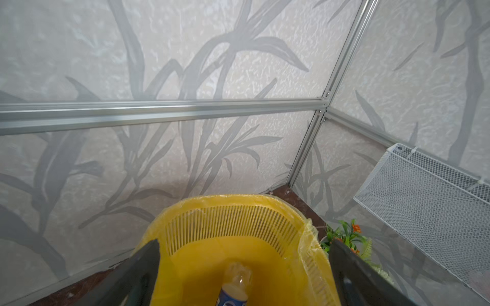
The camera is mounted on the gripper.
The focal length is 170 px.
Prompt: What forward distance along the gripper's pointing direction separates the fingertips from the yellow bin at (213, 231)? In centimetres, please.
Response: In the gripper's forward direction, the gap from the tips to the yellow bin at (213, 231) measures 17cm.

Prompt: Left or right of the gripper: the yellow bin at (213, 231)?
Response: To bring the tool in line with the yellow bin at (213, 231), nudge it left.

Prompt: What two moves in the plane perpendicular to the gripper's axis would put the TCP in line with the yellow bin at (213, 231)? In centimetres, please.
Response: Aligning the claw with the yellow bin at (213, 231) in the gripper's frame takes 5cm to the left and 18cm down.

